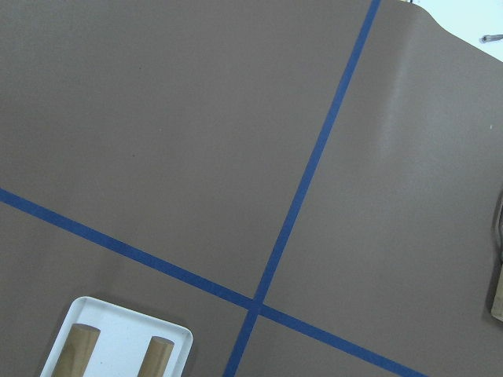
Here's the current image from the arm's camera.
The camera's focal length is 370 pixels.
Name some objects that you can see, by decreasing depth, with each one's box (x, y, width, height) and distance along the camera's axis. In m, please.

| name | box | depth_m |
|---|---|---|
| metal screw | [481, 35, 22, 8] | 0.595 |
| white tray | [41, 297, 152, 80] | 0.310 |
| wooden cylinder | [138, 336, 36, 41] | 0.223 |
| wooden cylinder | [52, 324, 48, 53] | 0.188 |

